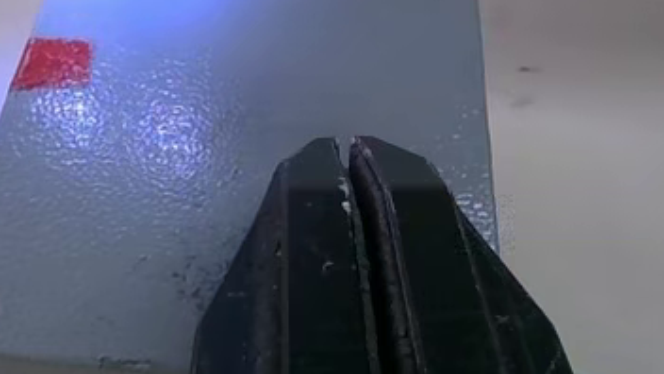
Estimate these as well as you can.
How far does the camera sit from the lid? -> 4.3 in.
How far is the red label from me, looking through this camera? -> 4.5 in.
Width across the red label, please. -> 0.4 in.
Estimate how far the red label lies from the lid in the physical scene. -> 1.2 in.
